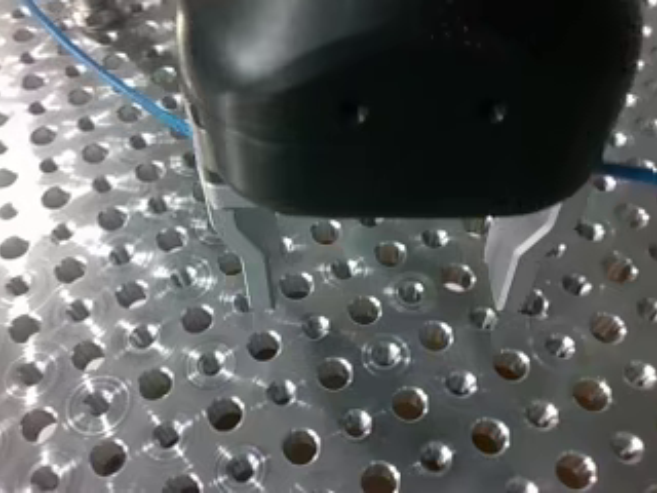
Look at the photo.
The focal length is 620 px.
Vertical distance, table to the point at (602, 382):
0.0 inches.
